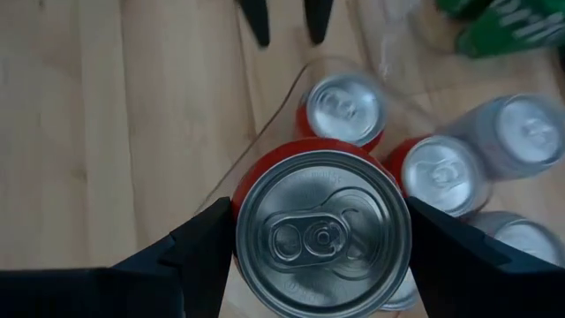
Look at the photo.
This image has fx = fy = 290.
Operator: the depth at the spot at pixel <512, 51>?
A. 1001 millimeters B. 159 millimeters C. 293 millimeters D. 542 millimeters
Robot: C. 293 millimeters
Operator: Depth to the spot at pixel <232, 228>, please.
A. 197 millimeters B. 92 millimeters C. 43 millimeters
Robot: B. 92 millimeters
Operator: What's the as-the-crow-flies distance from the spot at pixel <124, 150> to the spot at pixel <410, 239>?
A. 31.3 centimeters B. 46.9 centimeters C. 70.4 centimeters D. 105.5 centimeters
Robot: A. 31.3 centimeters
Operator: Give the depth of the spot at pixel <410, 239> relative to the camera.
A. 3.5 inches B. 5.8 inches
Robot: A. 3.5 inches
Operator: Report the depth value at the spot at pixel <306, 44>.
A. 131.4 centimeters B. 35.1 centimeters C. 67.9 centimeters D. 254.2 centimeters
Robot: B. 35.1 centimeters
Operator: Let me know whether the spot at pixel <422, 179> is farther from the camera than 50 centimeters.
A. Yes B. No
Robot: B. No
